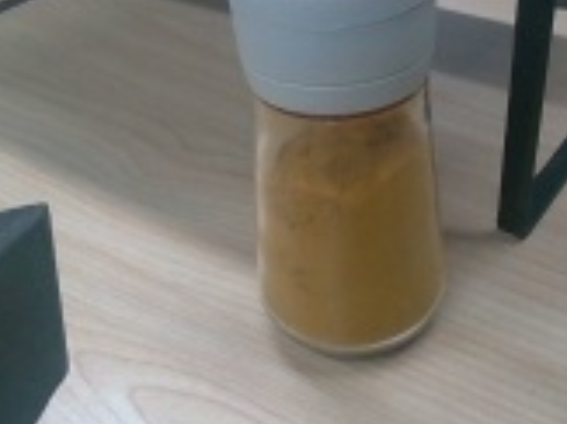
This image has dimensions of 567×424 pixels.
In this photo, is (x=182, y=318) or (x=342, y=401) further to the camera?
(x=182, y=318)

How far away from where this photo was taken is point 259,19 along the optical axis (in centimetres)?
21.4

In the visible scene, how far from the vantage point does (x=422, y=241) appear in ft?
0.881

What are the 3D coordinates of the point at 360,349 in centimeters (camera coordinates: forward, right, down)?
(28.3, 2.9, 5.1)

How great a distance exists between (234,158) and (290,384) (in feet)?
0.506

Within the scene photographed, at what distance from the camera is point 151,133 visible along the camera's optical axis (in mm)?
431

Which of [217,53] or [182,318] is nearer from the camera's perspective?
[182,318]

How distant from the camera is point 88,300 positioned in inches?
13.04

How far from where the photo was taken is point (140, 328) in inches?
12.45

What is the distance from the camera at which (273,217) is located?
0.266 meters

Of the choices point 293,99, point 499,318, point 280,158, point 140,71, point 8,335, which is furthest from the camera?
point 140,71

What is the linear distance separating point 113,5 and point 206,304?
0.335m

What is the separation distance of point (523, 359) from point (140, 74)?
30.8 cm

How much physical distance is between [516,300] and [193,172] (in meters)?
0.180

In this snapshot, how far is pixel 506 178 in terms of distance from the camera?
1.037 ft

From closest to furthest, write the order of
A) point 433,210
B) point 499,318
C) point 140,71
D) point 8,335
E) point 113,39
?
point 8,335 → point 433,210 → point 499,318 → point 140,71 → point 113,39

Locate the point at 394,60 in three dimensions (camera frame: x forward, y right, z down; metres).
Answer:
(0.215, 0.032, -0.044)

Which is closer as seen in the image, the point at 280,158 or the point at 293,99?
the point at 293,99

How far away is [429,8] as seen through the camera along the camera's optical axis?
0.215 meters

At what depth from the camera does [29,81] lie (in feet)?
1.614

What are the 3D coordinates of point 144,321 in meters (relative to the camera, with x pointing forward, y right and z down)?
(0.318, -0.056, 0.045)
